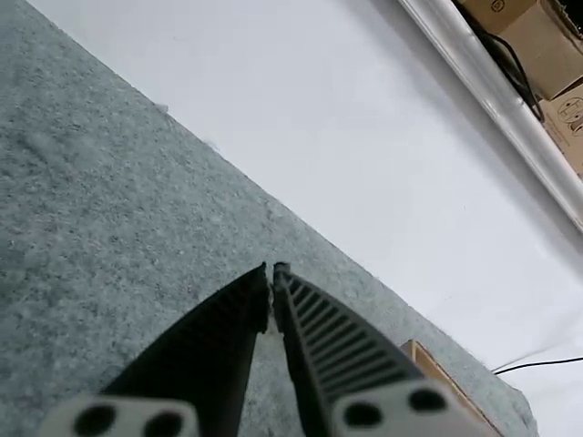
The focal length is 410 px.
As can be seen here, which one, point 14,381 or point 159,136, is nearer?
point 14,381

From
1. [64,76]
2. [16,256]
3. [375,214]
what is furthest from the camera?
[375,214]

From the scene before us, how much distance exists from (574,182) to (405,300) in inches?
9.96

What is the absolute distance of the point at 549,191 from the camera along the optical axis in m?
0.458

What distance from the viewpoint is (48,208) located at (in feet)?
0.782

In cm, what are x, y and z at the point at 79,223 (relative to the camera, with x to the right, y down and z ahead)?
(-12.8, 0.2, 24.8)

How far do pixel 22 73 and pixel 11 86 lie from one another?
2.4 cm

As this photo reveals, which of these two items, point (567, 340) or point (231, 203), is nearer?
point (231, 203)

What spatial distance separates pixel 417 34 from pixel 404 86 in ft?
0.161

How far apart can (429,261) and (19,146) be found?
1.525 ft

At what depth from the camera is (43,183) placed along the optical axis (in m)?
0.247

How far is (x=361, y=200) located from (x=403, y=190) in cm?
5.0

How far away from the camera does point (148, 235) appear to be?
0.286 metres

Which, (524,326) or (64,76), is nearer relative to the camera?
(64,76)

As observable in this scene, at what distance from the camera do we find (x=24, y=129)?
264 mm

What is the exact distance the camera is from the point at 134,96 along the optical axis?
394 mm

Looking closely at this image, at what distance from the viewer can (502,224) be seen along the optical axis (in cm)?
51.2

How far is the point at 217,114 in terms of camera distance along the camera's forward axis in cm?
42.6

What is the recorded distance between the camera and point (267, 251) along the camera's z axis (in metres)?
0.392

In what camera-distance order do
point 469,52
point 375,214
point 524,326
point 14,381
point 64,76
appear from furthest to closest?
point 524,326, point 375,214, point 469,52, point 64,76, point 14,381

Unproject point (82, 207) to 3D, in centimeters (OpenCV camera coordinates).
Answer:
(-13.1, -0.8, 25.8)

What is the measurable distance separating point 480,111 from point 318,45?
0.600ft

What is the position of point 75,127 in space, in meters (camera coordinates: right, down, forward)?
(-0.158, -0.067, 0.302)
